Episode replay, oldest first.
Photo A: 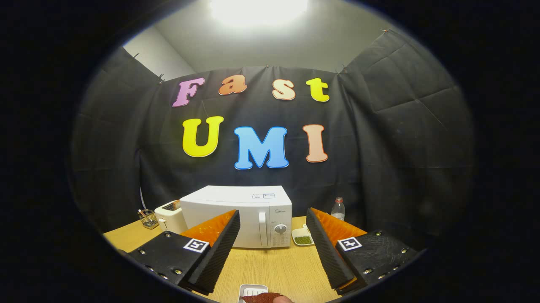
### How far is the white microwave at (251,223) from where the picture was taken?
From the lens, the white microwave at (251,223) is about 387 mm away.

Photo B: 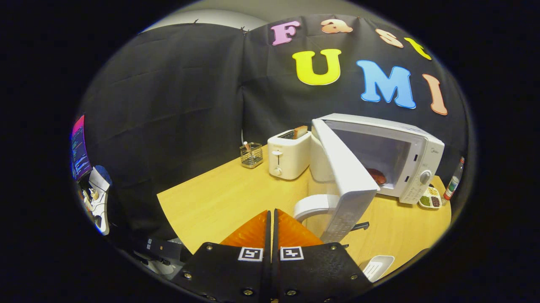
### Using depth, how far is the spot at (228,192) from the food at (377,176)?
The segment joining the spot at (228,192) and the food at (377,176) has a length of 492 mm.

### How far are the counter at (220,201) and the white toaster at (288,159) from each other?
The straight-line distance between the counter at (220,201) and the white toaster at (288,159) is 272 mm.

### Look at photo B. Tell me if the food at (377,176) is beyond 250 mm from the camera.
yes

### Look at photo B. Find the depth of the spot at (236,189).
The spot at (236,189) is at a depth of 453 mm.

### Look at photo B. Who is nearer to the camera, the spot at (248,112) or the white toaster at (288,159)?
Between the spot at (248,112) and the white toaster at (288,159), the one that comes first in depth is the white toaster at (288,159).

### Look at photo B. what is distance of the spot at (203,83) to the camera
Relative to the camera, the spot at (203,83) sits at a depth of 693 mm.

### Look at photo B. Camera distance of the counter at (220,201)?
The distance from the camera to the counter at (220,201) comes out to 381 mm.

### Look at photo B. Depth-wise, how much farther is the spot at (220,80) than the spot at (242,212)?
The extra depth of the spot at (220,80) over the spot at (242,212) is 438 mm.

